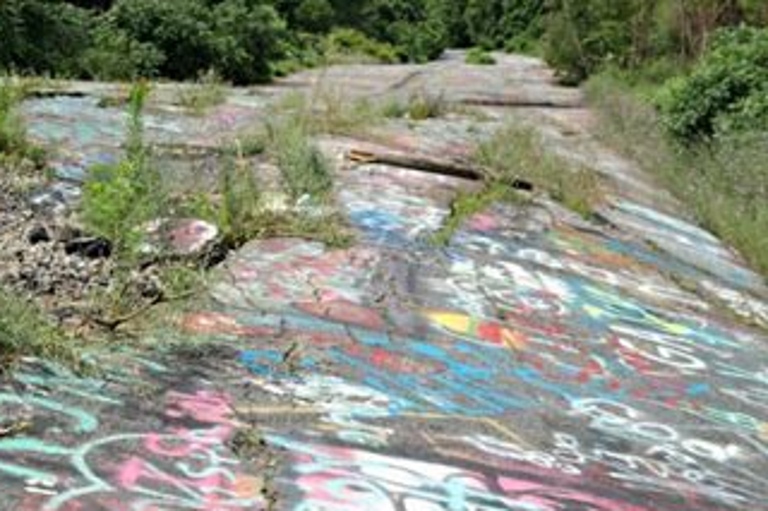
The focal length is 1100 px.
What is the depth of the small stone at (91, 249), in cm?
510.5
